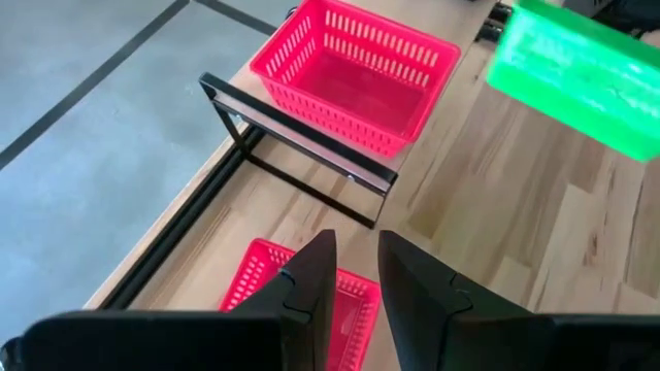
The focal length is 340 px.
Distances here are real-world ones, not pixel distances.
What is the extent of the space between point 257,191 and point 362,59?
21.8cm

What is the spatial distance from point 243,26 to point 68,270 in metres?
1.398

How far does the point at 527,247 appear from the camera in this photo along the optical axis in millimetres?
429

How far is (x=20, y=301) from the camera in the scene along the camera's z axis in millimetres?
1233

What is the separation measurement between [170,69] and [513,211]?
172.2 cm

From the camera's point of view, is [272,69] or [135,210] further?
[135,210]

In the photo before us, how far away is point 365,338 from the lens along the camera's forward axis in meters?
0.342

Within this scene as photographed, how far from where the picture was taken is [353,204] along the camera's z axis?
1.471 ft

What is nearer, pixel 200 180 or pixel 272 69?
pixel 272 69

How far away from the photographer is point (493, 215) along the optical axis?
44.7 centimetres

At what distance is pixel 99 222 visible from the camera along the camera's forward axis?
134.4 cm

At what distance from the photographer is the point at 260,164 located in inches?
18.39

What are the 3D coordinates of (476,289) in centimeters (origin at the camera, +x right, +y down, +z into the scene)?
(2.9, 2.0, 6.7)

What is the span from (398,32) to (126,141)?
1542 mm

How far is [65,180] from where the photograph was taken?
1.418 meters

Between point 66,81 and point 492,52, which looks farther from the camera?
point 66,81

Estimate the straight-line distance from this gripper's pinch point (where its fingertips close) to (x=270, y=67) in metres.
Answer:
0.243

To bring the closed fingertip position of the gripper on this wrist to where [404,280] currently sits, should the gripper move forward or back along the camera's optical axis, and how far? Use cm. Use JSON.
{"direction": "back", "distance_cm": 3.1}

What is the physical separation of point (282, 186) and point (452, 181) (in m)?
0.237

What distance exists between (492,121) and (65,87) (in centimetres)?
193.8

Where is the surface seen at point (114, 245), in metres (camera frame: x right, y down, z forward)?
(-0.855, 0.225, 1.303)

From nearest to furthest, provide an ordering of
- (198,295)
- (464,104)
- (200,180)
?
(198,295) < (200,180) < (464,104)

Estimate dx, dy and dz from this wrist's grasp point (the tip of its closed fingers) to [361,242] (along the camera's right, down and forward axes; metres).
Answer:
(0.027, 0.050, 0.316)

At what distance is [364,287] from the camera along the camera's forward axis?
1.212 feet

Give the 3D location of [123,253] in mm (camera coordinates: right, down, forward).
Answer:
(-815, 251, 1291)

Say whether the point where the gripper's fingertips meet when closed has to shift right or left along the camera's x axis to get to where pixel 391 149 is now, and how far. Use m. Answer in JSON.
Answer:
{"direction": "right", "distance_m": 0.041}

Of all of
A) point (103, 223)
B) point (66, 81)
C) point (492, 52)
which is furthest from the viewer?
point (66, 81)
